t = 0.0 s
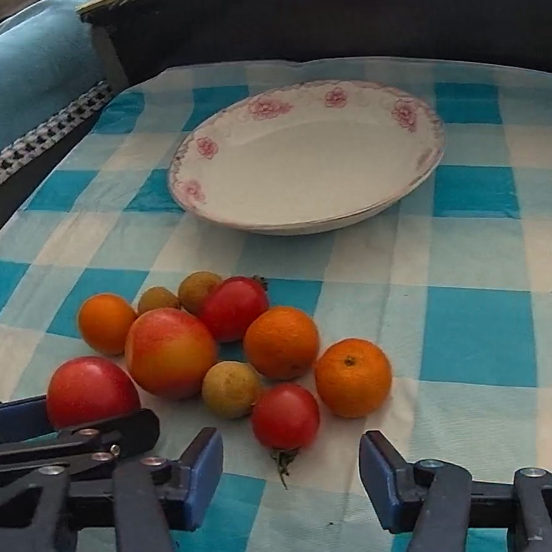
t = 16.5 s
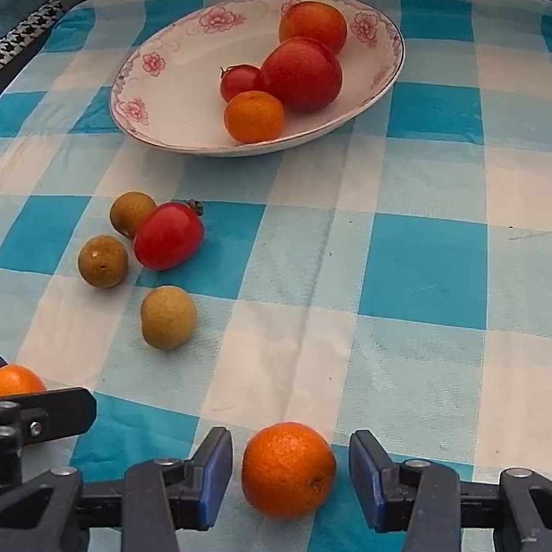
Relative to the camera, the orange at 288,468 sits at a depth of 13.2 centimetres.
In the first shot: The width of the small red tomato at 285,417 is 2.9 centimetres.
